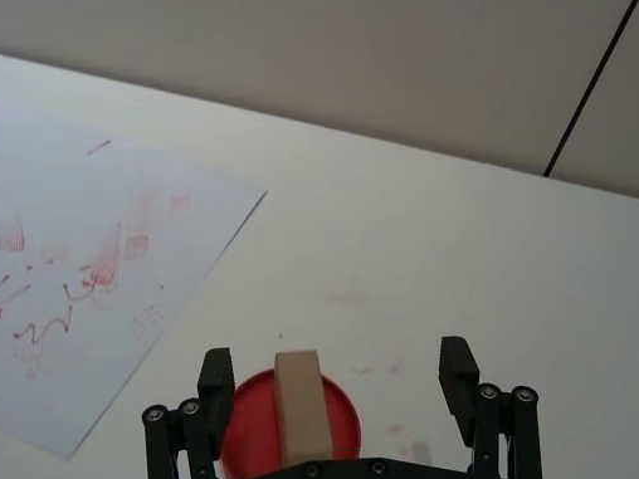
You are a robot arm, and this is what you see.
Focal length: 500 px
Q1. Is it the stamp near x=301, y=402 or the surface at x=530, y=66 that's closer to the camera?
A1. The stamp near x=301, y=402.

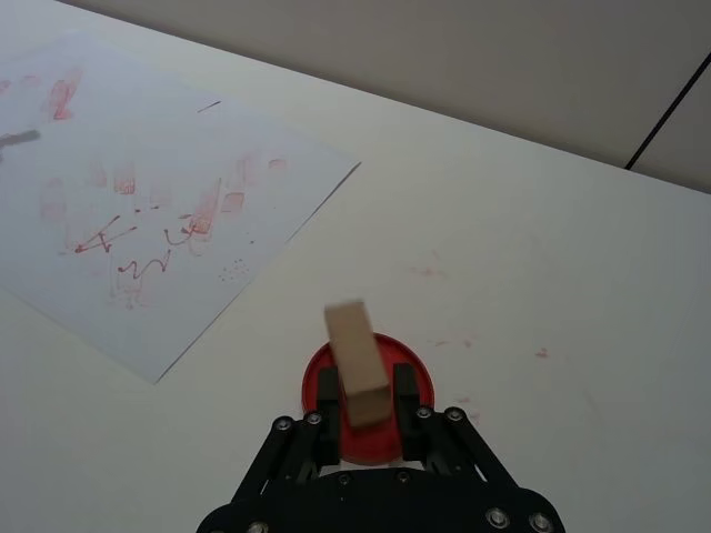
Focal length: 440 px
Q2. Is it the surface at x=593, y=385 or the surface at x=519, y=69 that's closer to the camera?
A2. The surface at x=593, y=385.

